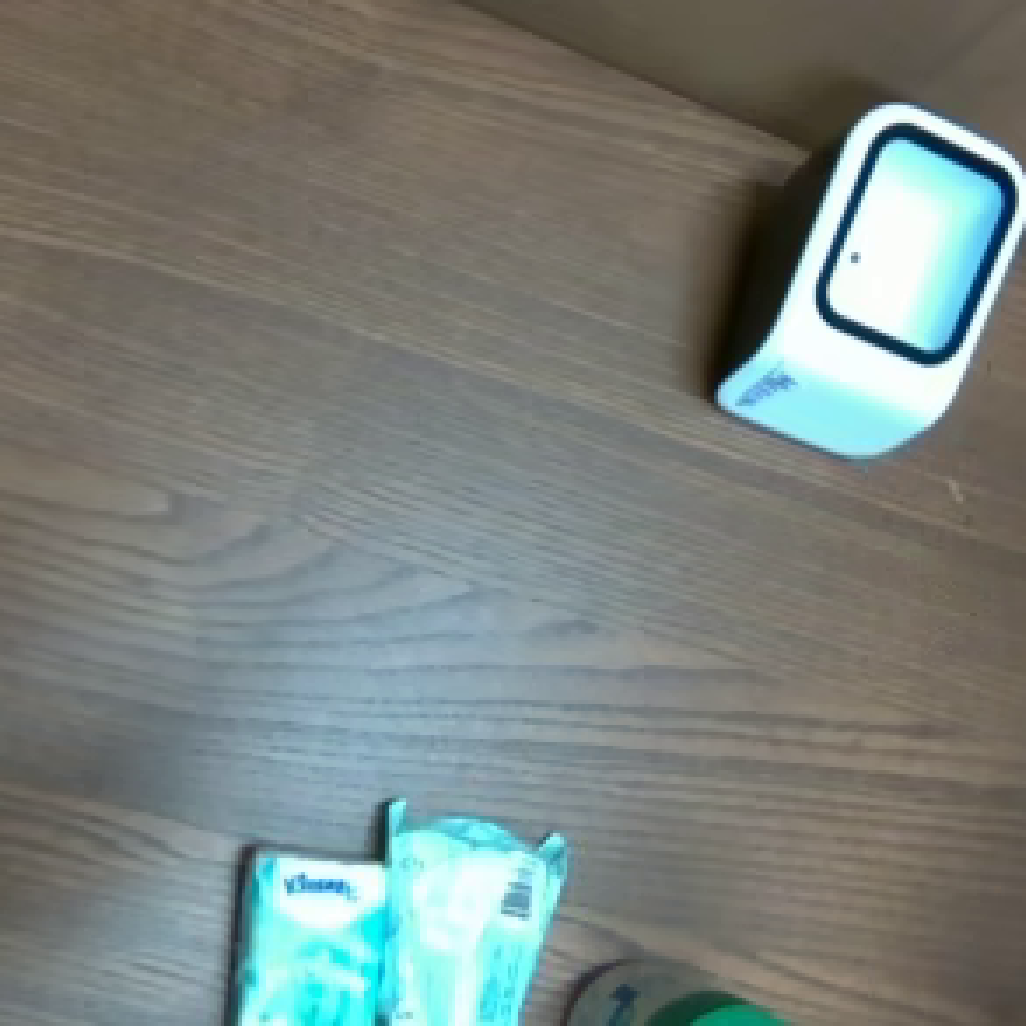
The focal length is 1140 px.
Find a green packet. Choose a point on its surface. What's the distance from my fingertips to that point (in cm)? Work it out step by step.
Where the fingertips would meet: at (413, 1025), depth ≈ 9.5 cm
Green packet: at (316, 901), depth ≈ 42.0 cm
Ahead = object depth − fingertip depth = 42.0 − 9.5 = 32.5 cm
Right of the fingertips ≈ -3.9 cm
Down from the fingertips ≈ 6.9 cm
Straight-line distance = √(ahead² + right² + down²) = √(32.5² + (-3.9)² + 6.9²) = 33.5 cm
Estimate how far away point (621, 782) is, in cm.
48.8
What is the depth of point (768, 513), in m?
0.52
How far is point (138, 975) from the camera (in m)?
0.43
